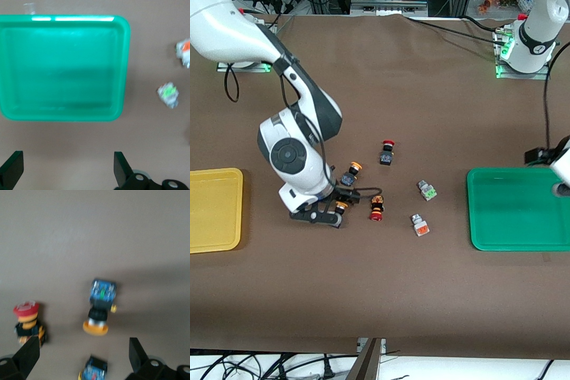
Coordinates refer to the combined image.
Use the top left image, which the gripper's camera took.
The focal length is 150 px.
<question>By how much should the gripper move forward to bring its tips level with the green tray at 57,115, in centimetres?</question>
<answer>27.6 centimetres</answer>
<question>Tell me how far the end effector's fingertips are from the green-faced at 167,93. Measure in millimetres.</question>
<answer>366 millimetres</answer>
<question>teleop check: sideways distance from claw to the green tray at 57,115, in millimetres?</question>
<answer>Left: 50 millimetres</answer>
